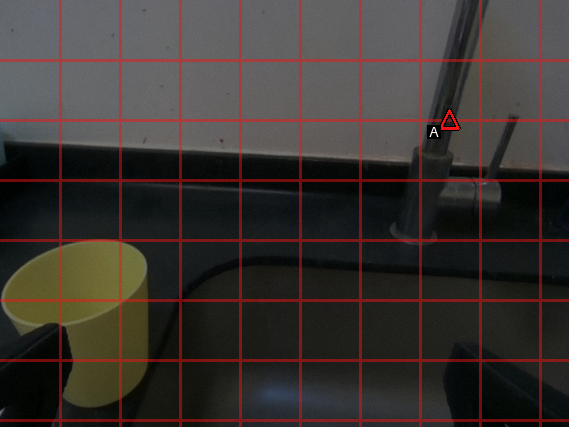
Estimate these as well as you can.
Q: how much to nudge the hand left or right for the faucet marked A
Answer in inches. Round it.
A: right: 7 inches
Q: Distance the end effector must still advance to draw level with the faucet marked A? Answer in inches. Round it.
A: approx. 12 inches
